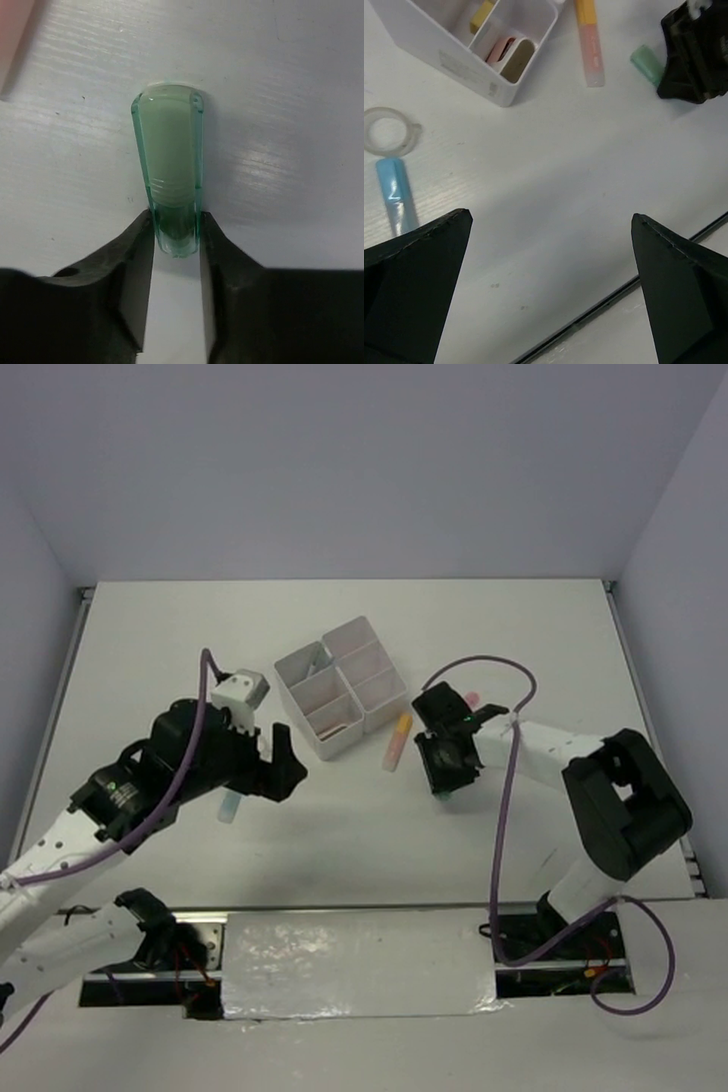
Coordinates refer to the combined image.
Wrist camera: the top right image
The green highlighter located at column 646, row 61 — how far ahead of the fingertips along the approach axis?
roughly 28cm
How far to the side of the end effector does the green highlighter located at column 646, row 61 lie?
right: 11cm
